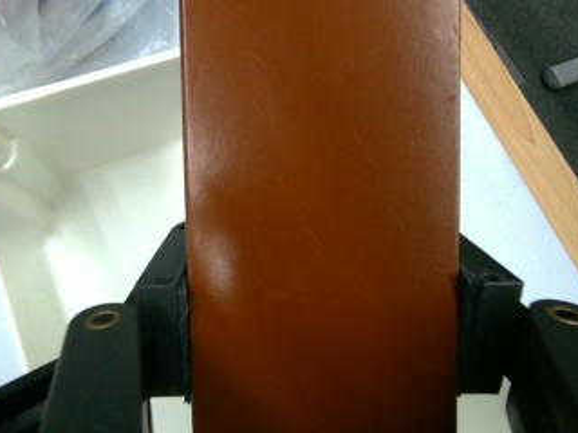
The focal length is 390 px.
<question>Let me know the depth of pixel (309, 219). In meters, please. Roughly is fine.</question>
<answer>Approx. 0.07 m</answer>
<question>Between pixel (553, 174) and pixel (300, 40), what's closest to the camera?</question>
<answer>Pixel (300, 40)</answer>
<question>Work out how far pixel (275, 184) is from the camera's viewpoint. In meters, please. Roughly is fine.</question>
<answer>Approx. 0.07 m</answer>
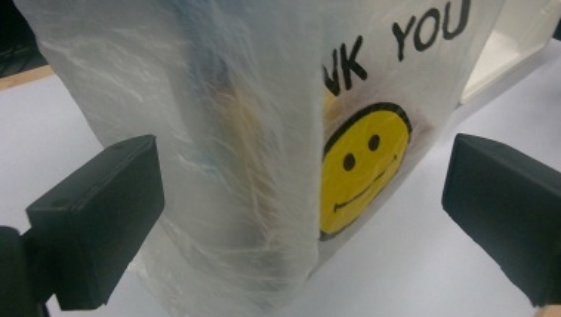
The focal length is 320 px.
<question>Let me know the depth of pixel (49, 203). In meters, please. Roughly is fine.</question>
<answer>Approx. 0.06 m</answer>
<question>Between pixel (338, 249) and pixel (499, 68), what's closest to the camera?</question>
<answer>Pixel (338, 249)</answer>
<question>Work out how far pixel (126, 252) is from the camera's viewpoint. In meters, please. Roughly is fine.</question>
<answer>Approx. 0.08 m</answer>
